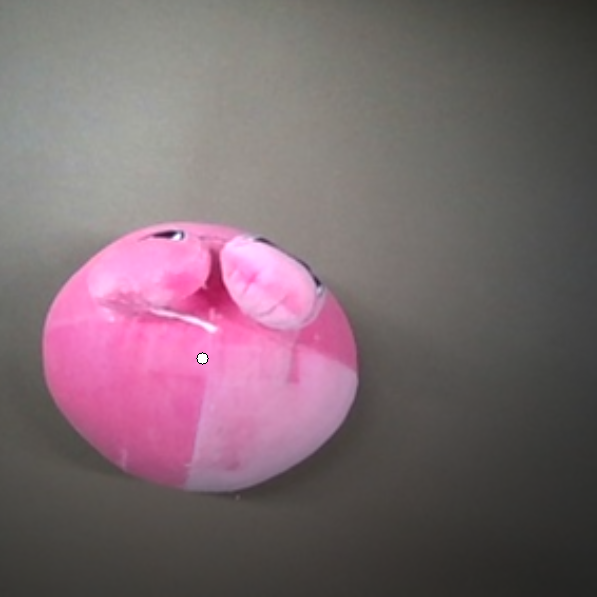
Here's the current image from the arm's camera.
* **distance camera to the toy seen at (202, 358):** 44.5 centimeters
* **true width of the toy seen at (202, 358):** 16.4 centimeters
